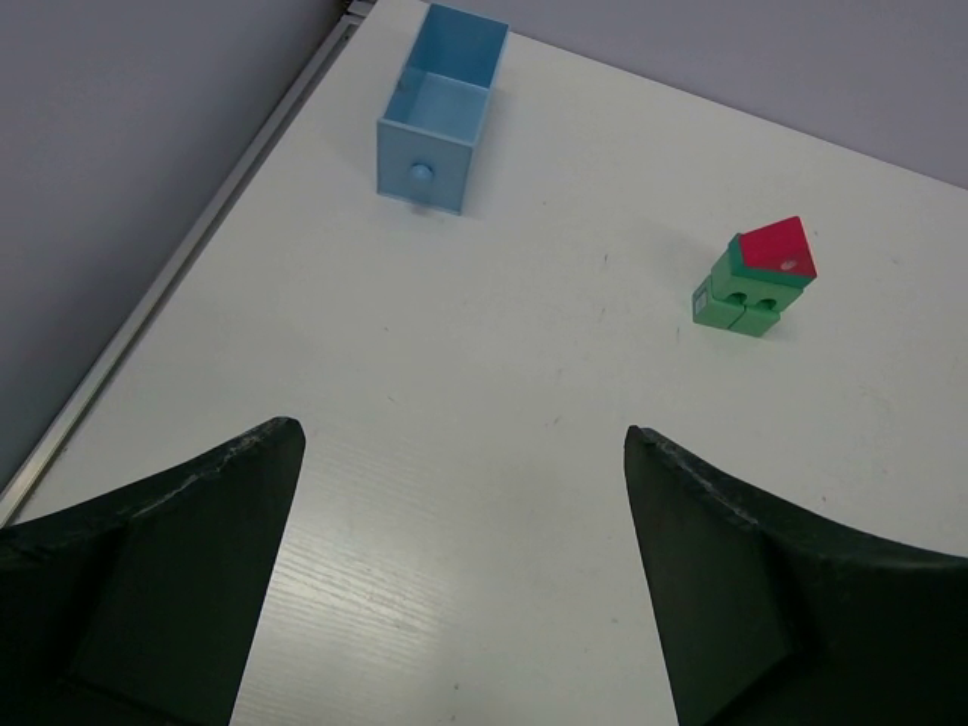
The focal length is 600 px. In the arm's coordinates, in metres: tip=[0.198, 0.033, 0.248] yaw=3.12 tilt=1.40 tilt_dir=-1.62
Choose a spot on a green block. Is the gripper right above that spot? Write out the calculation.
Green block: at (711, 310)
Where the gripper would land: (402, 591)
Gap right in the image ≈ 0.226 m
Gap up in the image ≈ 0.215 m
Image right, in the arm's axes = (cos(yaw), sin(yaw)) = (cos(3.12), sin(3.12)) = (-1.000, 0.022)
Image up, in the arm's axes = (-sin(yaw), cos(yaw)) = (-0.022, -1.000)
Move = gap right × image right + gap up × image up = 0.226 × (-1.000, 0.022) + 0.215 × (-0.022, -1.000) = (-0.231, -0.210) m
Goal = tip + move = (0.198, 0.033) + (-0.231, -0.210) = (-0.033, -0.177) m
Distance to move = √((-0.231)² + (-0.210)²) = 0.312 m
Lined up (within 0.02 m)? 0.312 ≥ 0.02, so no
